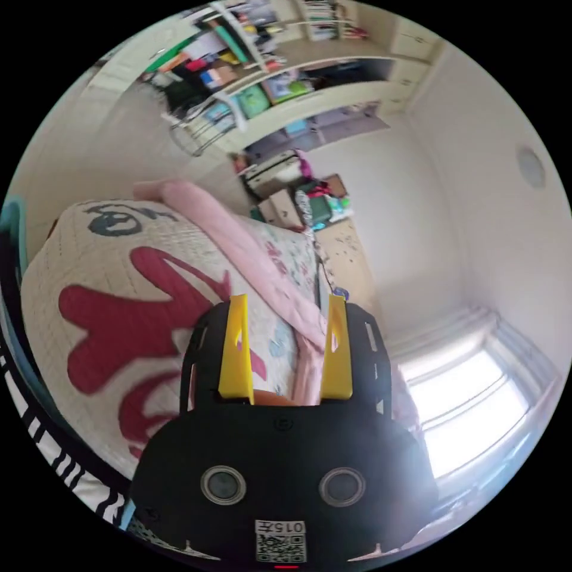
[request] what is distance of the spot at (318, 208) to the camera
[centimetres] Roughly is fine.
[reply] 215 centimetres
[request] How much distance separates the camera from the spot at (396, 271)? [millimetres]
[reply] 2563 millimetres
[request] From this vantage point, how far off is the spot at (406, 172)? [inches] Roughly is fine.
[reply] 77 inches
